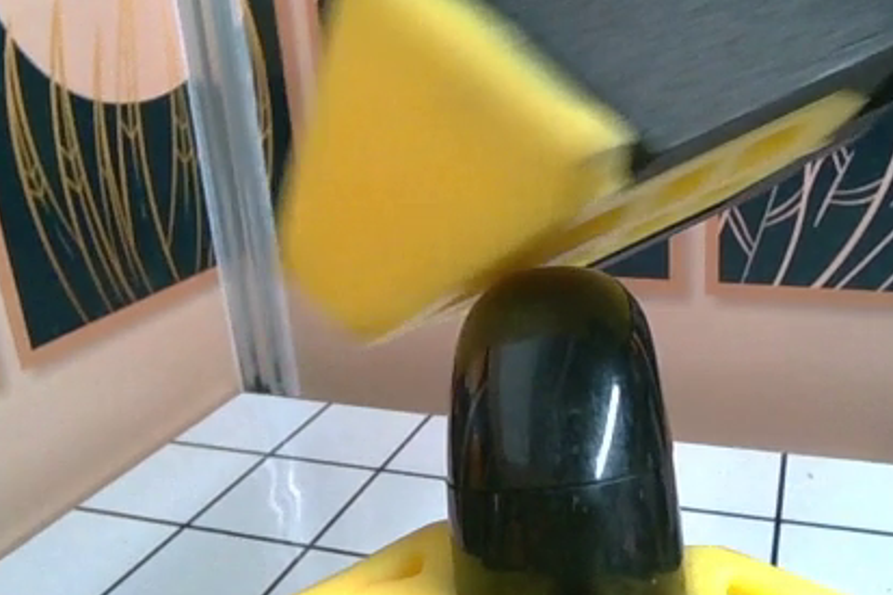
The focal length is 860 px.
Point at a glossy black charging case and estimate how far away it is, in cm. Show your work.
Position in the image: (561, 451)
Edges: (451, 530), (678, 510)
Size in pixels = √((678 − 451)² + (530 − 510)²) = 228 px
Actual size ≈ 2.0 cm
Distance = focal length × actual size / size in pixels = 860 × 2.0 / 228 = 7.5 cm
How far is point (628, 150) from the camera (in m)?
0.07
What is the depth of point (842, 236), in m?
0.68
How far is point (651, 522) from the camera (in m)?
0.07
